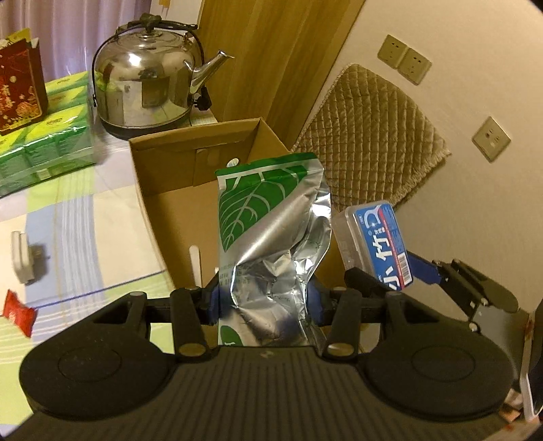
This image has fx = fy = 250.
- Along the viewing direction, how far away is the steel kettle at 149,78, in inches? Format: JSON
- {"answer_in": 15.2}
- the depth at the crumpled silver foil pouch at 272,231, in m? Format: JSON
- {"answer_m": 0.125}
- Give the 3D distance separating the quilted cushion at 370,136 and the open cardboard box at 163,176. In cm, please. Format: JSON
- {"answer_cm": 58.4}
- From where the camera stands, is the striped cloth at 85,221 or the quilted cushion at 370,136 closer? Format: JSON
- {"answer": "striped cloth"}
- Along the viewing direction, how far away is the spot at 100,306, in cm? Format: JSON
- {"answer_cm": 27.8}
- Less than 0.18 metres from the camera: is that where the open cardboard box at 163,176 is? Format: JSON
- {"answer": false}
